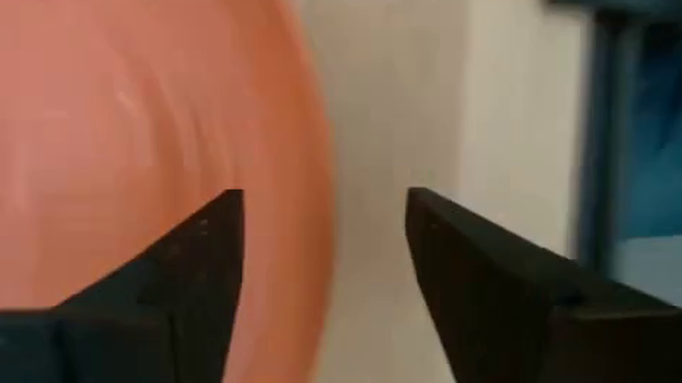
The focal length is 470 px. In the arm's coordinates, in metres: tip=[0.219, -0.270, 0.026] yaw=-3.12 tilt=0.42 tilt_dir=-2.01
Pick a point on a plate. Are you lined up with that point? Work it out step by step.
Plate: pixel (29, 82)
Where the gripper would land: (287, 192)
Offset right in the picture ≈ -0.077 m
Offset up in the picture ≈ 0.035 m
Picture right, in the arm's axes = (cos(yaw), sin(yaw)) = (cos(-3.12), sin(-3.12)) = (-1.000, -0.022)
Picture up, in the arm's axes = (-sin(yaw), cos(yaw)) = (0.022, -1.000)
Move = offset right × picture right + offset up × picture up = -0.077 × (-1.000, -0.022) + 0.035 × (0.022, -1.000) = (0.078, -0.033) m
Goal = tip + move = (0.219, -0.270) + (0.078, -0.033) = (0.297, -0.303) m
Length of the move = √(0.078² + (-0.033)²) = 0.085 m
Lined up (within 0.02 m)? 0.085 ≥ 0.02, so no
